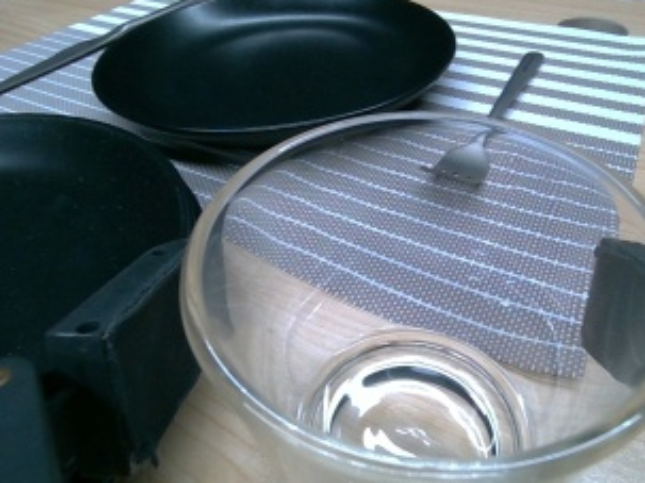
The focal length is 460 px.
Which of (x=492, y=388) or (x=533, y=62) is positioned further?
(x=533, y=62)

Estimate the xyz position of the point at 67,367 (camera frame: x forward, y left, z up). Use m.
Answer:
(0.067, 0.035, -0.017)

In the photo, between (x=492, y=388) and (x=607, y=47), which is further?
(x=607, y=47)

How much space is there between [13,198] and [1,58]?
0.240 m

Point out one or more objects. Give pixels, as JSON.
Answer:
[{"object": "clear drinking glass", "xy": [416, 405]}]

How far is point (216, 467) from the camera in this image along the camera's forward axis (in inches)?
5.18

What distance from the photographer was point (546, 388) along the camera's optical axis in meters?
0.117

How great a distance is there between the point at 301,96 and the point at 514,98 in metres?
0.123

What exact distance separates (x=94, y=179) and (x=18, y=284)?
0.051 m

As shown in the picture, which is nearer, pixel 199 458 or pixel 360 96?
pixel 199 458

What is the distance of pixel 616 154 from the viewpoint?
21.6cm

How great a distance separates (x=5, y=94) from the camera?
0.325 m

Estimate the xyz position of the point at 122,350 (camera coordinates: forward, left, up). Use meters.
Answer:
(0.069, 0.028, -0.016)

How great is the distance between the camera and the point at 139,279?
80 mm

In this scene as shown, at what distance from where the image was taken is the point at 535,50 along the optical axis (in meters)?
0.307

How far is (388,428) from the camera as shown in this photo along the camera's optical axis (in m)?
0.119

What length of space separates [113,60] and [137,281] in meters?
0.252

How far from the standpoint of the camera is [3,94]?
325mm
